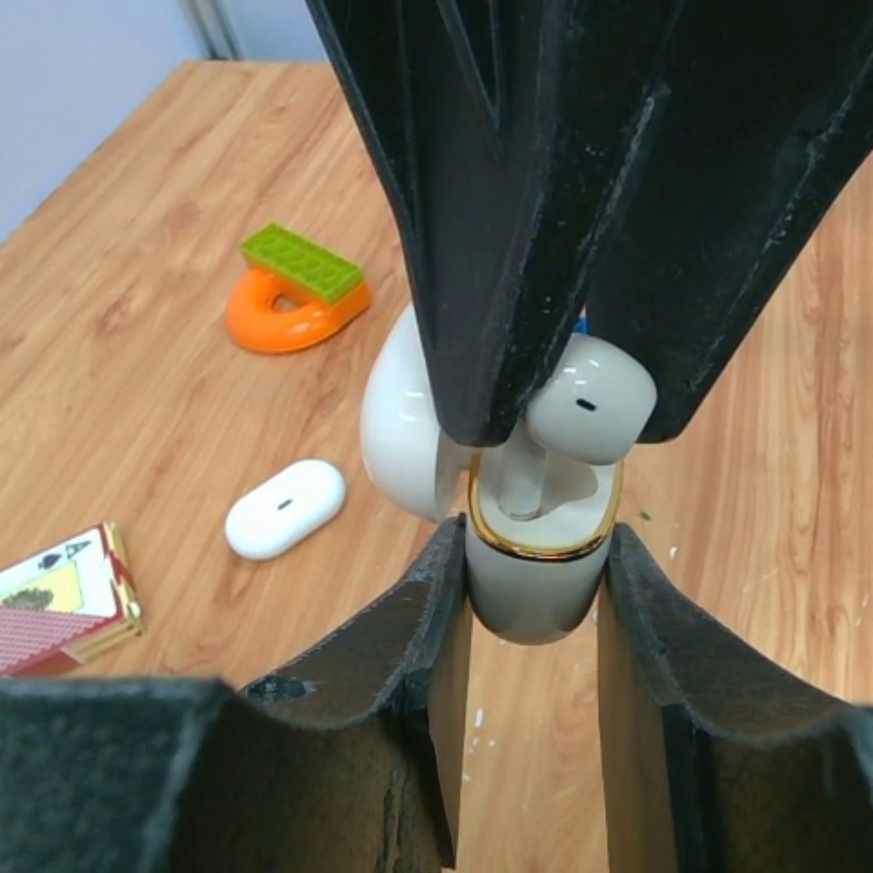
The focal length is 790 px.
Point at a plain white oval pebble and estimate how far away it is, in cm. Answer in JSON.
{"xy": [284, 510], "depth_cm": 41.4}
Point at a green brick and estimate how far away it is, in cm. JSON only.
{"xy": [279, 250], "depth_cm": 53.6}
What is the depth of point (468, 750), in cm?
35.1
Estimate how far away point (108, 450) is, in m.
0.48
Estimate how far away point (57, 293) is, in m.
0.58
